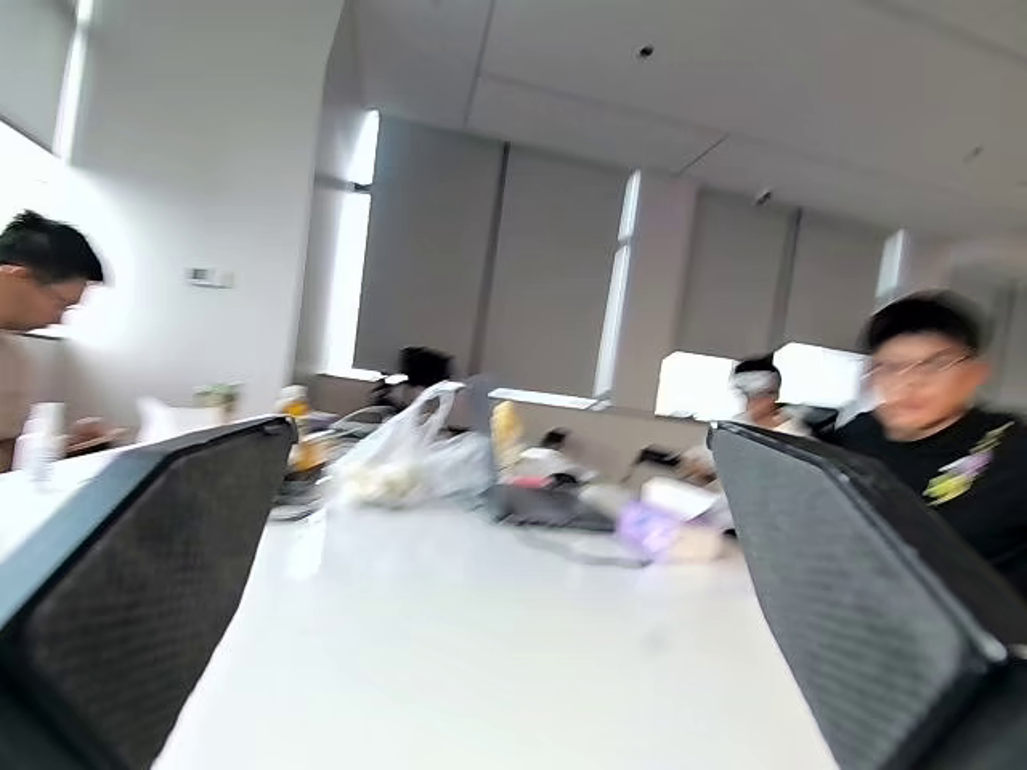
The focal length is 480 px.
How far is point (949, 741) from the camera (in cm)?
4.5
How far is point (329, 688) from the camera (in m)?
0.334
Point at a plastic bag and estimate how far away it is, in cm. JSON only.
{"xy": [401, 466], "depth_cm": 82.1}
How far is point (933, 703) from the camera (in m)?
0.046
